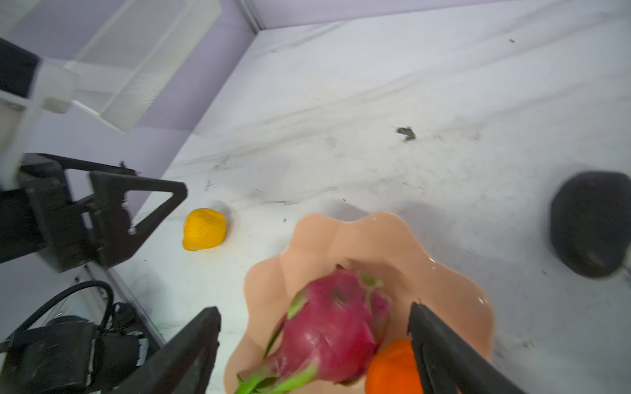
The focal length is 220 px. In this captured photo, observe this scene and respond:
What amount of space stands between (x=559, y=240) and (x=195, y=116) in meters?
0.732

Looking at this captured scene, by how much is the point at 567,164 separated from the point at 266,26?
75.5 cm

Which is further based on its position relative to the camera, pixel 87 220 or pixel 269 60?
pixel 269 60

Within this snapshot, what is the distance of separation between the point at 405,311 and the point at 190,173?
49.8cm

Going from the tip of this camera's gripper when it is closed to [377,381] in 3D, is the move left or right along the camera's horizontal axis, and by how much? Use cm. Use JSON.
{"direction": "right", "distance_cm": 5.1}

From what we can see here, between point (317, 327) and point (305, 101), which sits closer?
point (317, 327)

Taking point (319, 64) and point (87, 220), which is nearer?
point (87, 220)

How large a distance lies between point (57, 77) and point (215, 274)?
0.973ft

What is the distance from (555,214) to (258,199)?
15.08 inches

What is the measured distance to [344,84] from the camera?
0.437 meters

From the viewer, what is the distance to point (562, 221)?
0.676 ft

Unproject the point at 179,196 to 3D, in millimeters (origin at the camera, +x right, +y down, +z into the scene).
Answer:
(-133, 6, 223)

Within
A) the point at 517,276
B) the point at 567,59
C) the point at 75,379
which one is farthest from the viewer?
the point at 567,59

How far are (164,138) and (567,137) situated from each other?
2.467 ft

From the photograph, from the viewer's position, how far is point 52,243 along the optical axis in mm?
152

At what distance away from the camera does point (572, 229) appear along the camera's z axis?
0.645ft

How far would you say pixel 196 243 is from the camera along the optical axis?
35.0 centimetres

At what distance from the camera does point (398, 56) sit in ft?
1.351

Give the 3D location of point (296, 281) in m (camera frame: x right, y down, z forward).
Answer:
(-0.019, 0.108, 0.279)

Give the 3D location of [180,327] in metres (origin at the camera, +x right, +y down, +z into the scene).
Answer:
(-0.209, 0.205, 0.353)

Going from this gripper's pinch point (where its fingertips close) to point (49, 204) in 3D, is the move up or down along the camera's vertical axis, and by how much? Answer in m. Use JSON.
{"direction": "up", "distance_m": 0.041}

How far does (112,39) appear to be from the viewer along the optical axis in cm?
43.5

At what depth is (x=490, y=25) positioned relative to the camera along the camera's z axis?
0.361m

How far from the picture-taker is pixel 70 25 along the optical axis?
39.8cm

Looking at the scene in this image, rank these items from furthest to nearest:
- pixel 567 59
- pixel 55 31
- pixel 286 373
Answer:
1. pixel 55 31
2. pixel 567 59
3. pixel 286 373

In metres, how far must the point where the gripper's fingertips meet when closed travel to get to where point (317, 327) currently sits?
0.115

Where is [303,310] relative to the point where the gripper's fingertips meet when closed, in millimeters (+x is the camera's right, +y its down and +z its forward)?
(-7, 53, 110)
